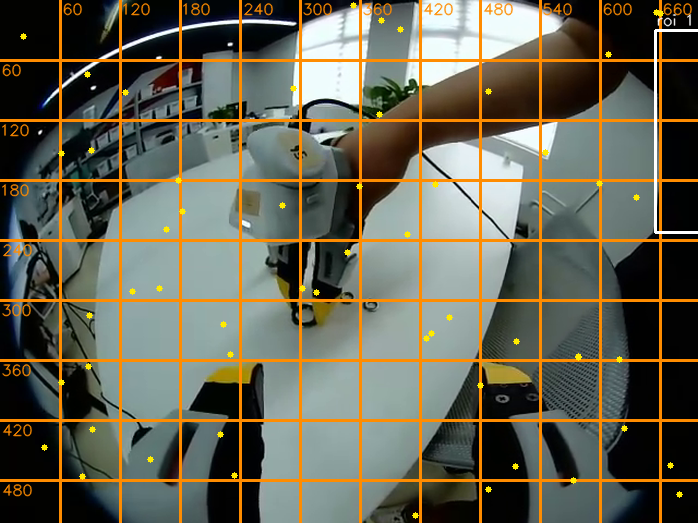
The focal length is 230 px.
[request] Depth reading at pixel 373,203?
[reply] Approximately 7.4 inches.
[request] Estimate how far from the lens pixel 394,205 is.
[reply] Approximately 20.1 inches.
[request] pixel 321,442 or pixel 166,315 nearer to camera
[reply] Pixel 321,442.
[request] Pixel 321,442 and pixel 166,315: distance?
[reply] Approximately 10.1 inches.
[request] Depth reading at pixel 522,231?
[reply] Approximately 48.1 inches.
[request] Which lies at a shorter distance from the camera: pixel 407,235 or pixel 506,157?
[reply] Pixel 407,235.
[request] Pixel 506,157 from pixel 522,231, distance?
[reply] Approximately 21.8 inches.
